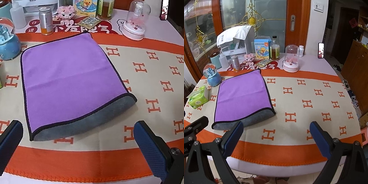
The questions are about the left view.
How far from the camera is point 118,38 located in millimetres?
537

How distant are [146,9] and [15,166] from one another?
0.676 metres

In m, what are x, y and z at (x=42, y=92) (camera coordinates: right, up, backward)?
(-0.138, -0.002, -0.360)

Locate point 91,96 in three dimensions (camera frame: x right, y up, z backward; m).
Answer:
(-0.001, -0.013, -0.373)

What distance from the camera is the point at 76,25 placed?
0.557 meters

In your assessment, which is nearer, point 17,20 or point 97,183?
point 97,183

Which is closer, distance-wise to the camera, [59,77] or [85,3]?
[59,77]

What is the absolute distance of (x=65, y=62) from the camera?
1.389 ft

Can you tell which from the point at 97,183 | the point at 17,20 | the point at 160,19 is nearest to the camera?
the point at 97,183

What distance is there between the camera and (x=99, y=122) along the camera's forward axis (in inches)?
13.06

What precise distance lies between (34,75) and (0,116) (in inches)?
6.40

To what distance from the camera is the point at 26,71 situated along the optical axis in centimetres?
38.6

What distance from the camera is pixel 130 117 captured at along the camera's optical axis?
1.179 feet

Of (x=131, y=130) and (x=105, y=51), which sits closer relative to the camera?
(x=131, y=130)

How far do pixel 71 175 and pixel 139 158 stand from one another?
170 millimetres

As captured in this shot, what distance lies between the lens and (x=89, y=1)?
541 mm

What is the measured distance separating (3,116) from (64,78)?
20.8 centimetres

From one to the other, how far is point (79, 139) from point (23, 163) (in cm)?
15.0

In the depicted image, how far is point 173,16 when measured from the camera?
2.412 meters

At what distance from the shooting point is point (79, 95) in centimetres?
37.0

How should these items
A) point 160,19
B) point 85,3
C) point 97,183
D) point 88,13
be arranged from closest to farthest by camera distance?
point 97,183 < point 85,3 < point 88,13 < point 160,19

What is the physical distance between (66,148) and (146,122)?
227 millimetres

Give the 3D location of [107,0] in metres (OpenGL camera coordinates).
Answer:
(0.083, 0.413, -0.516)
